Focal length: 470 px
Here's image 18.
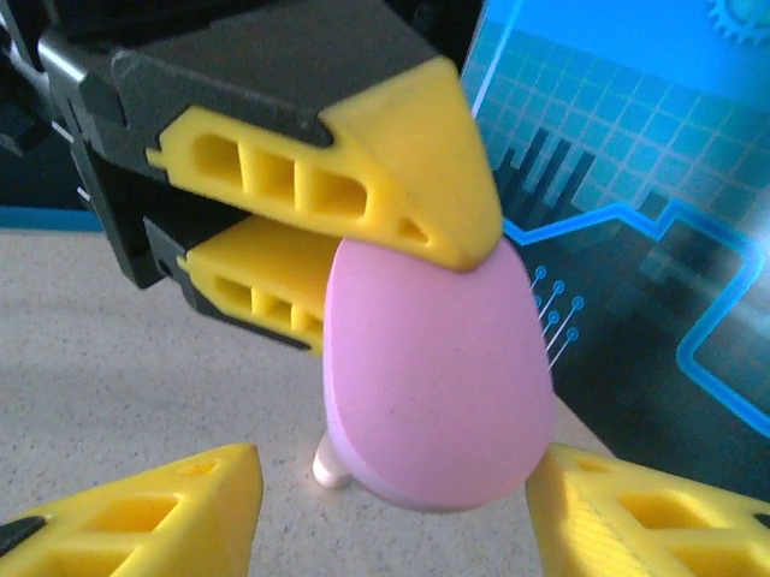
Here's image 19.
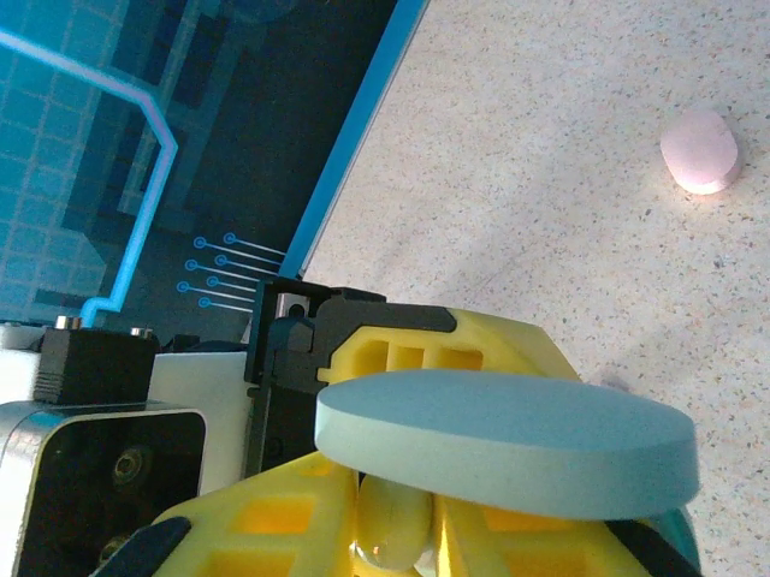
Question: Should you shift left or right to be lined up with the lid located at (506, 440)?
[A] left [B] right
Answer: B

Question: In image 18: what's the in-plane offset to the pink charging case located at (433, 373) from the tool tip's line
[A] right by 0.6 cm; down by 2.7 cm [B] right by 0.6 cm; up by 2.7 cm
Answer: B

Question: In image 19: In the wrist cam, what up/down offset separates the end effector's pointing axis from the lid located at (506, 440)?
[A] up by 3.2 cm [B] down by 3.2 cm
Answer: A

